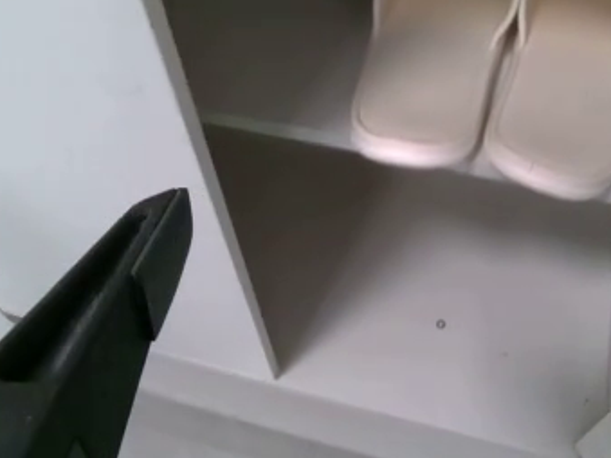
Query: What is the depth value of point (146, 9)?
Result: Roughly 0.184m
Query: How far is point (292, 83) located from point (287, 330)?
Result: Roughly 0.223m
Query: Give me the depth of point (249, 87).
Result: Roughly 0.401m
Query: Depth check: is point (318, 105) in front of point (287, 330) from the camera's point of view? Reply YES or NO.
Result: YES
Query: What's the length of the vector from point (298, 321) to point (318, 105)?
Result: Roughly 0.213m
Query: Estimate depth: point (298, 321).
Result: Roughly 0.526m
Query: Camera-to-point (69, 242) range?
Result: Roughly 0.307m
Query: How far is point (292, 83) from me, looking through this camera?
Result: Roughly 0.402m
